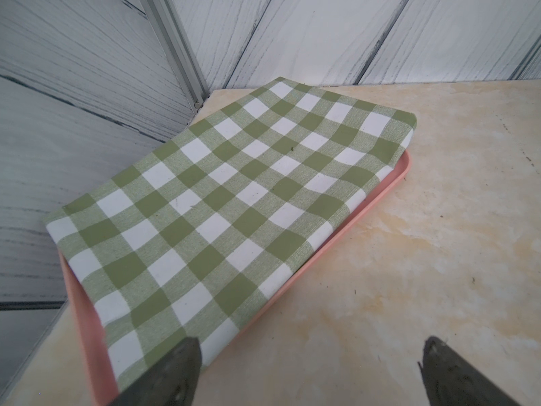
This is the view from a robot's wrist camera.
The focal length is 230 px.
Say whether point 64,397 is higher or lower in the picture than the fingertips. lower
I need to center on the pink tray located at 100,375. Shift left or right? left
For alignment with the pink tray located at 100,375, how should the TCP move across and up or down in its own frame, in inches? 4.9 in left; 2.2 in down
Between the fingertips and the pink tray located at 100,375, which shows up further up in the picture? the fingertips
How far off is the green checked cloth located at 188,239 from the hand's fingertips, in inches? 5.4 in
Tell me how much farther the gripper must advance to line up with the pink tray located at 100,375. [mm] 19 mm
